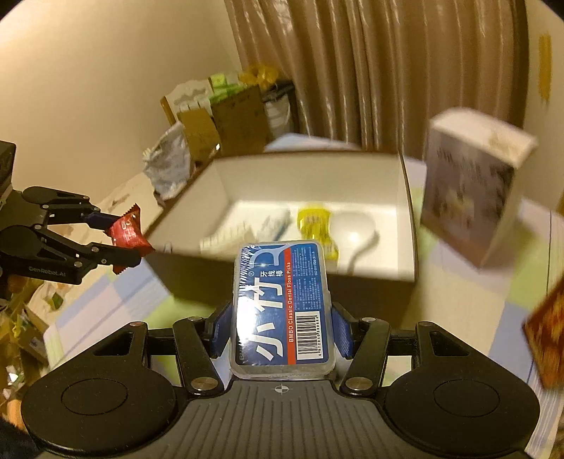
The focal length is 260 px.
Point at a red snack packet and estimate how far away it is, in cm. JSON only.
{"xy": [126, 233], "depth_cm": 22.8}
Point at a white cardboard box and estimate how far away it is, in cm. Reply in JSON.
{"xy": [230, 191], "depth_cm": 53.2}
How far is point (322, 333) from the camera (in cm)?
11.8
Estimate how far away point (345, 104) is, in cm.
133.7
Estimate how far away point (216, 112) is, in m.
1.10
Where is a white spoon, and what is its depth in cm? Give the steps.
Position in the image: (353, 233)
Opposite edges: (336, 244), (378, 236)
Span in the image = √((378 - 336)² + (244 - 236)²) = 43 px
Real span ≈ 6.6 cm
Depth = focal length × real span / span in the image = 260 × 6.6 / 43 = 39.9 cm
